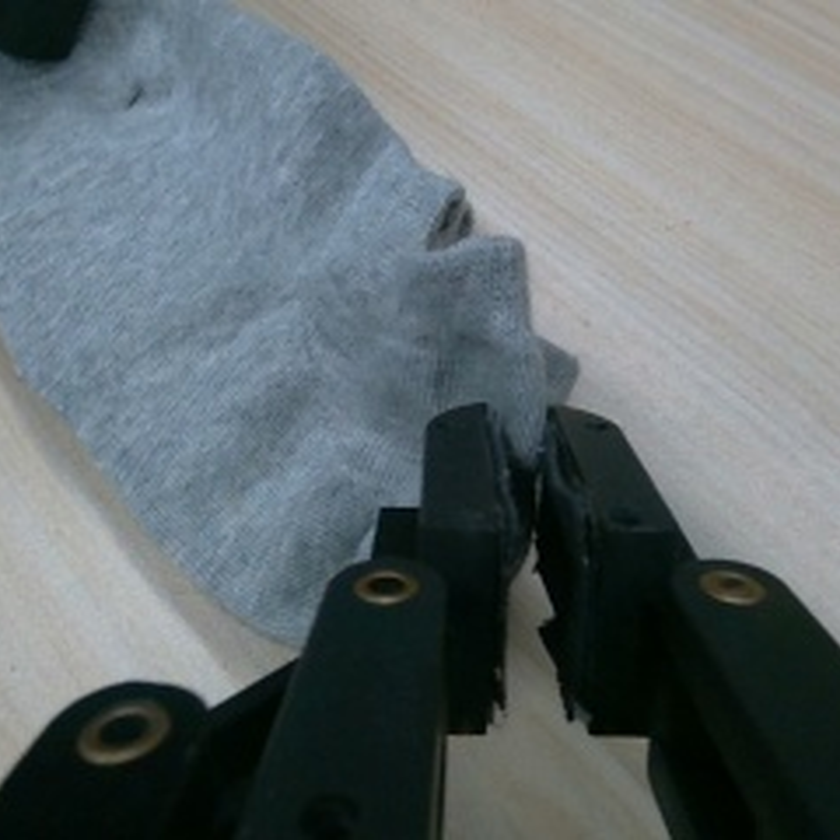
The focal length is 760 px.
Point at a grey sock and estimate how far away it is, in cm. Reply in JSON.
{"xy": [246, 299], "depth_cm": 13.9}
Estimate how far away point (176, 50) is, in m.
0.16
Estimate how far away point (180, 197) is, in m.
0.15
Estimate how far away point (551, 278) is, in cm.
15.0
